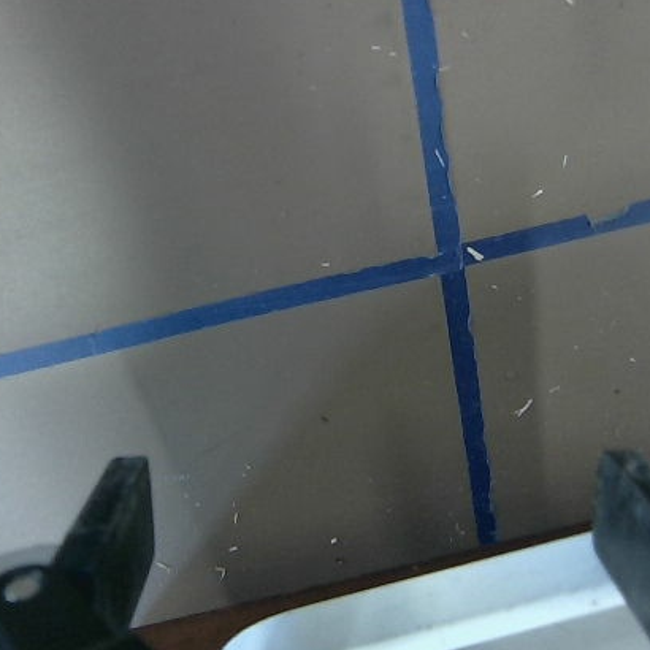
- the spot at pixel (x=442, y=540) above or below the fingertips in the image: Below.
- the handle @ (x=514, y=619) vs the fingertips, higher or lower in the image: Lower.
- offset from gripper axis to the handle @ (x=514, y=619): 0.052 metres right, then 0.090 metres down.
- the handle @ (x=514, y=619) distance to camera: 0.245 metres.
